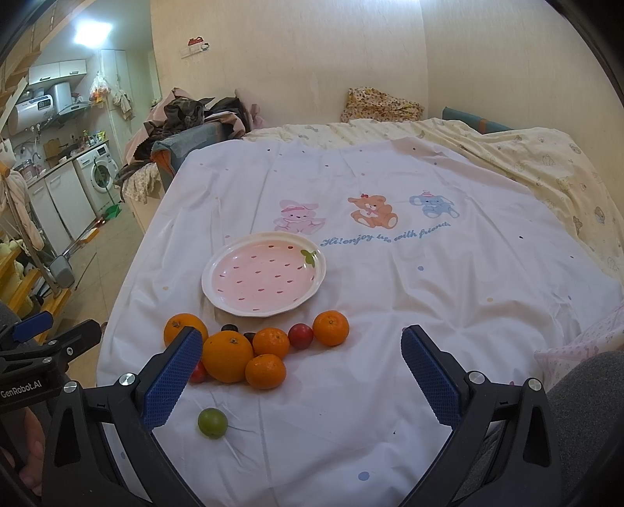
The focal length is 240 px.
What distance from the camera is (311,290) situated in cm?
33.6

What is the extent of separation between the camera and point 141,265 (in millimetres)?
423

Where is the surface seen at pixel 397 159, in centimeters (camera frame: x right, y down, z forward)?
(34.0, -35.5, 75.7)

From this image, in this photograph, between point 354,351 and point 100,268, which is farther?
point 100,268

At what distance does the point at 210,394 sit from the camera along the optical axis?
224 millimetres

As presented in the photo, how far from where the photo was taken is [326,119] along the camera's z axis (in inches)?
61.90

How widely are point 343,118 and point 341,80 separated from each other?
0.997ft

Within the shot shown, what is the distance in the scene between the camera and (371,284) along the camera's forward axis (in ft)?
1.151

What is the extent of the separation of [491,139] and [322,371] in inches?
44.62

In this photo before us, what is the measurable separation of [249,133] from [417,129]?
2.962ft

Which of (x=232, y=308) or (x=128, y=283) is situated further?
(x=128, y=283)

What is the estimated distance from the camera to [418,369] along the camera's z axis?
0.288 feet

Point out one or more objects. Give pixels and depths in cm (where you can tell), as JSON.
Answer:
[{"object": "yellow quilt", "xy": [546, 164]}, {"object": "pink strawberry-pattern plate", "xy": [314, 279], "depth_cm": 36.1}, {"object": "green fruit", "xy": [213, 422], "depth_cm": 18.1}]

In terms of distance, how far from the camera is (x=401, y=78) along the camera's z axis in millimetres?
1341

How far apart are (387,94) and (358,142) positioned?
3.009 ft

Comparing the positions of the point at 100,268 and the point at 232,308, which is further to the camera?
the point at 100,268

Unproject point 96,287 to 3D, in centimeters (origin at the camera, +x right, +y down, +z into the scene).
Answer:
(-135.4, 18.3, 114.7)

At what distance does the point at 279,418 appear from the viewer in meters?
0.200
